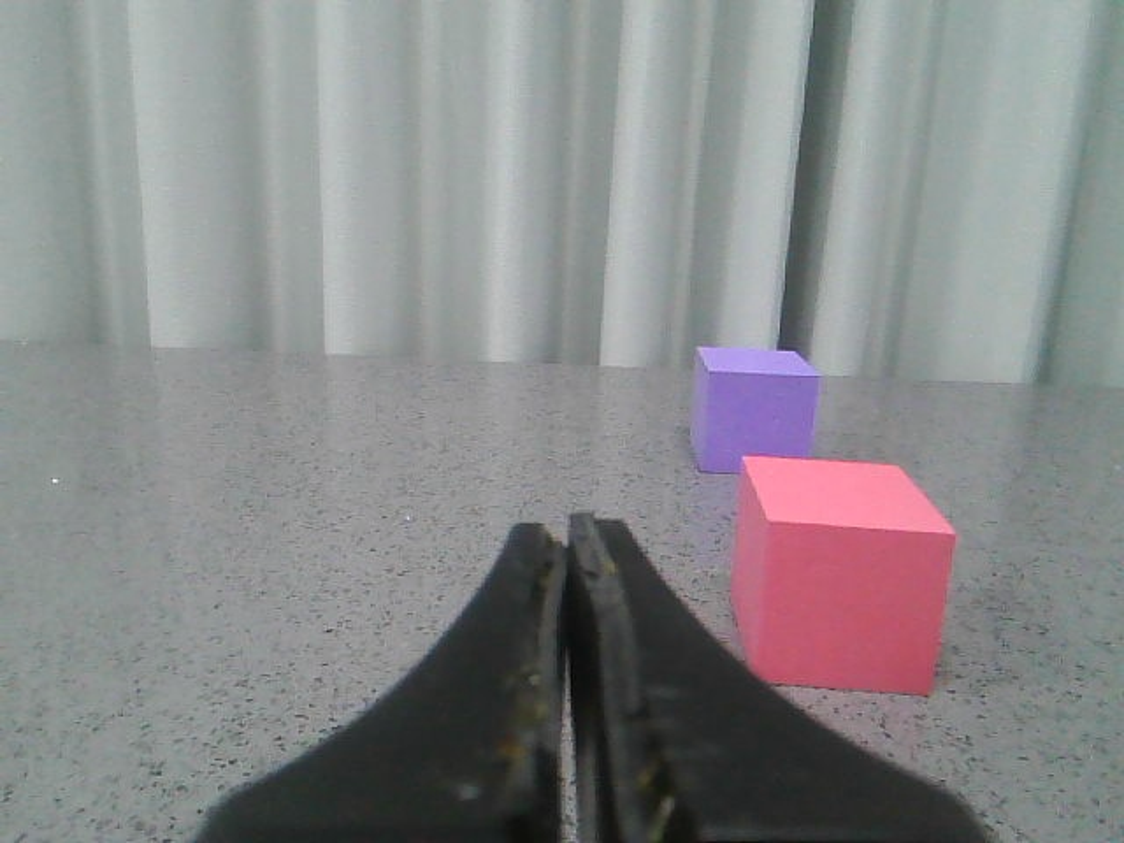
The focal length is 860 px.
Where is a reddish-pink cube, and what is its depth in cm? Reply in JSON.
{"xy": [845, 545], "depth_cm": 28.2}
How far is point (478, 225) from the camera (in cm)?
71.7
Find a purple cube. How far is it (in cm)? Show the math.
Position in the image: (756, 394)
Opposite edges: (694, 407), (813, 416)
Size in pixels = sqrt((813 - 694)^2 + (416 - 407)^2) = 119 px
True size: about 6.6 cm
Depth = focal length * true size / size in pixels = 860 * 6.6 / 119 = 47.7 cm
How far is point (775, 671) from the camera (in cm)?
29.9
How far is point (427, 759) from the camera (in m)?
0.063
